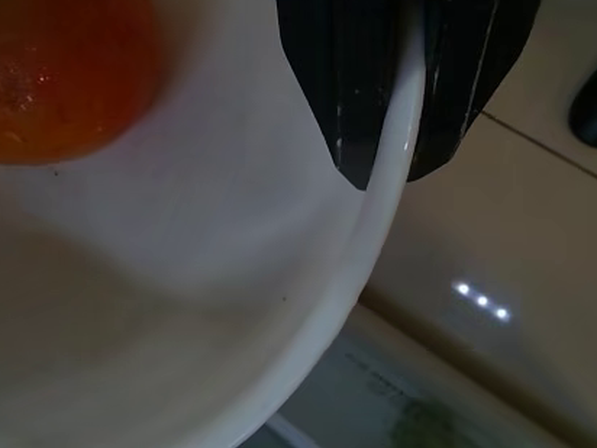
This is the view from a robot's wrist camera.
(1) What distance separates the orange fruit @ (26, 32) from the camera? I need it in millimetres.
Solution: 125
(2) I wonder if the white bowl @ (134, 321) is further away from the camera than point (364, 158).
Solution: Yes
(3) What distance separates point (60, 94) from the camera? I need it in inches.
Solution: 5.1
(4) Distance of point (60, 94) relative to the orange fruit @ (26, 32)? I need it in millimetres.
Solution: 14
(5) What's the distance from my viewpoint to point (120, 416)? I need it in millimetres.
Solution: 114
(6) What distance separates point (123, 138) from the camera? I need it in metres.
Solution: 0.150
